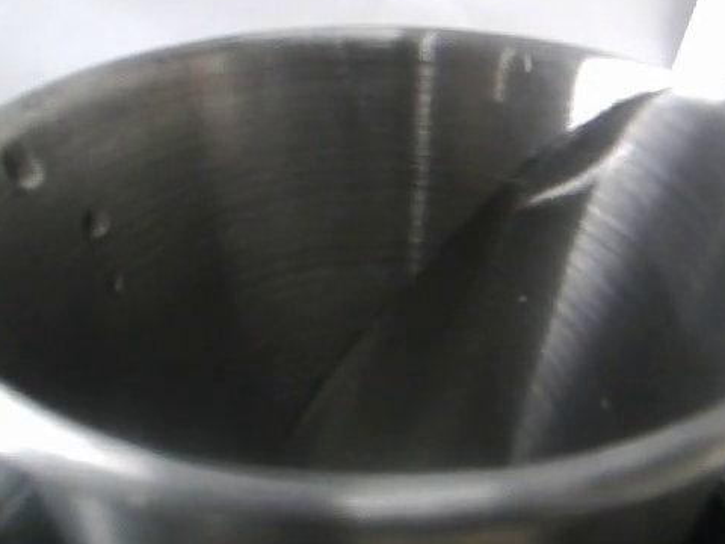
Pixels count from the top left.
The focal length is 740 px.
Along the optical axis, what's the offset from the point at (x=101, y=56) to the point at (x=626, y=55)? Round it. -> It's 5 inches deeper.
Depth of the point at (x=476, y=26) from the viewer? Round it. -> Approximately 18 inches.
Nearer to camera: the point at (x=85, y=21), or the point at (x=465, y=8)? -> Closer: the point at (x=85, y=21)
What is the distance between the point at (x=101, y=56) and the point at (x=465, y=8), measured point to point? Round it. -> Best guess: 8 inches.
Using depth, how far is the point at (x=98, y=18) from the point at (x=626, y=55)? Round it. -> roughly 13 inches
